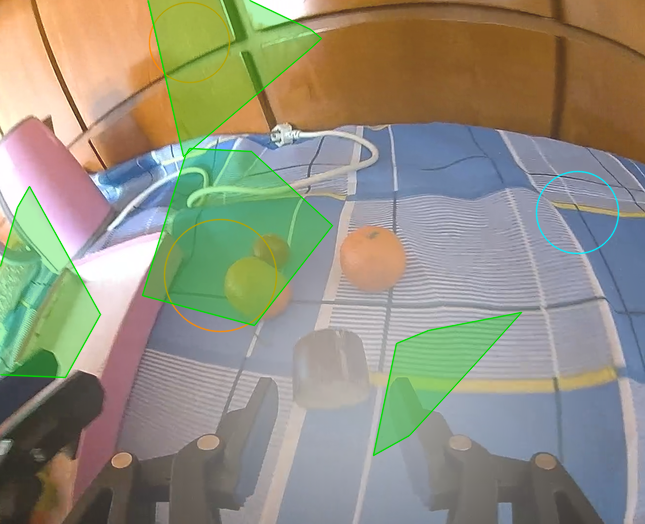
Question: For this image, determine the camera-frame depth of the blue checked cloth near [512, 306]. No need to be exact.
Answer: roughly 14 centimeters

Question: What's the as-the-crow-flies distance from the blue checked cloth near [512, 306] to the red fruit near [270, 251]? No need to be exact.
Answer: roughly 15 centimeters

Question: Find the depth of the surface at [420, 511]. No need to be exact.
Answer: roughly 8 centimeters

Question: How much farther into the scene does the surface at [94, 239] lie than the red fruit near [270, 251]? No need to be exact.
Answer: roughly 15 centimeters

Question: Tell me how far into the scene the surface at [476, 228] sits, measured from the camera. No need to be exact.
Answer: roughly 19 centimeters

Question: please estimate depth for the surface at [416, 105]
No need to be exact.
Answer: roughly 32 centimeters

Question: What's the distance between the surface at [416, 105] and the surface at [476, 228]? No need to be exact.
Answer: roughly 22 centimeters

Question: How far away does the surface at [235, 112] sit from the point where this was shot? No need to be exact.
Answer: roughly 37 centimeters

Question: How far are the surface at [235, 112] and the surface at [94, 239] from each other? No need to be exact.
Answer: roughly 26 centimeters

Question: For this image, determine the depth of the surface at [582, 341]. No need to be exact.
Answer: roughly 11 centimeters

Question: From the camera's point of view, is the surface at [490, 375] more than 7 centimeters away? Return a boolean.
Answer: true

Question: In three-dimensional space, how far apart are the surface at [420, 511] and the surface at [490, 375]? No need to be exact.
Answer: roughly 7 centimeters

